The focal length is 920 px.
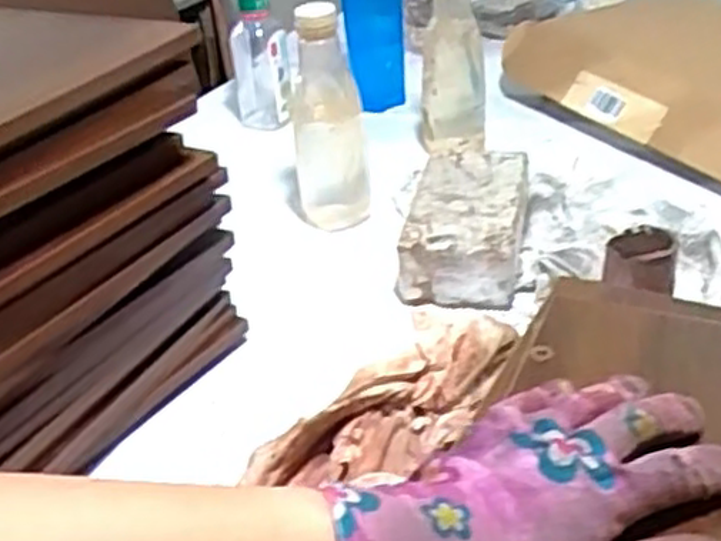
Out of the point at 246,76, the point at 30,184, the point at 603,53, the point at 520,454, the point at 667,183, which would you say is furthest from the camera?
the point at 246,76

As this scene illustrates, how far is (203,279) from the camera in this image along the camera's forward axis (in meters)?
0.750

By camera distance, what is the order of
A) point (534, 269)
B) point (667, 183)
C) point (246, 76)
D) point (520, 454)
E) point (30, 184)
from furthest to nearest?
point (246, 76), point (667, 183), point (534, 269), point (30, 184), point (520, 454)

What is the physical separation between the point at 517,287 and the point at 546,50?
0.462 metres

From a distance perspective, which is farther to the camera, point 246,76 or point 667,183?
point 246,76

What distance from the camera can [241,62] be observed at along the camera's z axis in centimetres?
149.7

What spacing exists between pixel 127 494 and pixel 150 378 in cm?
39.6

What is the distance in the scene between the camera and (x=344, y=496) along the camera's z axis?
343mm

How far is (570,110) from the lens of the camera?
118.8 centimetres

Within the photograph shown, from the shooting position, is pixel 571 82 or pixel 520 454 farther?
pixel 571 82

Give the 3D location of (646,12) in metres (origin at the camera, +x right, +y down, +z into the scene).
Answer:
(0.377, -0.341, 1.191)

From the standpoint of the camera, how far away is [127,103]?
1.938 ft

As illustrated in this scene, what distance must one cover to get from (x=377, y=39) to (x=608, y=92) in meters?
0.355

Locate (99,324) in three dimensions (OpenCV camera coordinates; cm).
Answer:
(-17.9, 3.7, 64.1)

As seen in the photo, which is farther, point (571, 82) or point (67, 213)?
point (571, 82)

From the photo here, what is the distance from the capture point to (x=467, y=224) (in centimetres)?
85.8

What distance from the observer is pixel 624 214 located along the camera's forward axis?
935 millimetres

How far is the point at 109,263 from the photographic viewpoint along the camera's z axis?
0.612 meters

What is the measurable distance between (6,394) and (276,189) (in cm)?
59.0

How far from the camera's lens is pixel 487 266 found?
0.815 m

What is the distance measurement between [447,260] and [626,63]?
20.23 inches

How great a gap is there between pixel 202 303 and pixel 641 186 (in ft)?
1.653

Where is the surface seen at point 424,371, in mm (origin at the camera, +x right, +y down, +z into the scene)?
(47, 73, 669)
